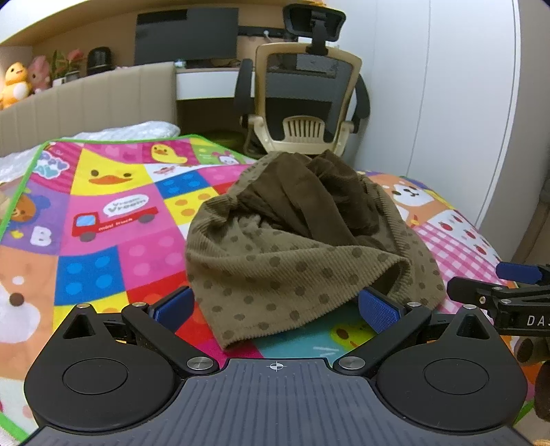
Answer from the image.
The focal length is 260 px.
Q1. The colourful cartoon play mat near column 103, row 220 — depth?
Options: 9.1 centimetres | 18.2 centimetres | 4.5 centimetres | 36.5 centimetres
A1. 36.5 centimetres

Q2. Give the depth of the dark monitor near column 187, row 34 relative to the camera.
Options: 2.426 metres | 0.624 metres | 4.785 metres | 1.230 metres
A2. 1.230 metres

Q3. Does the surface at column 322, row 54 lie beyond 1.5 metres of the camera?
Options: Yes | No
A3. No

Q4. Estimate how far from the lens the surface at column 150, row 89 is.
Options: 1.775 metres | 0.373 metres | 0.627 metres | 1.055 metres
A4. 1.055 metres

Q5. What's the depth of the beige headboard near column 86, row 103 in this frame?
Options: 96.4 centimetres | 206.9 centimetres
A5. 96.4 centimetres

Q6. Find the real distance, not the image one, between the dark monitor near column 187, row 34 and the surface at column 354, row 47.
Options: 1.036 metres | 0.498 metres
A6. 1.036 metres

